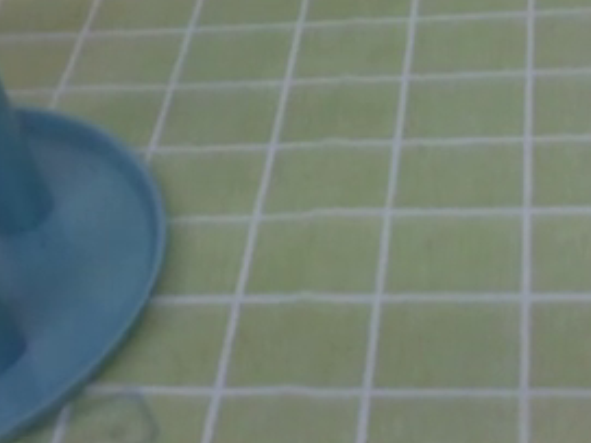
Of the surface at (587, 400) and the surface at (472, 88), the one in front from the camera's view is the surface at (587, 400).
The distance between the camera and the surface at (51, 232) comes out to 49.7 cm.
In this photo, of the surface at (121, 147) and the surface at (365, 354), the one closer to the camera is the surface at (365, 354).
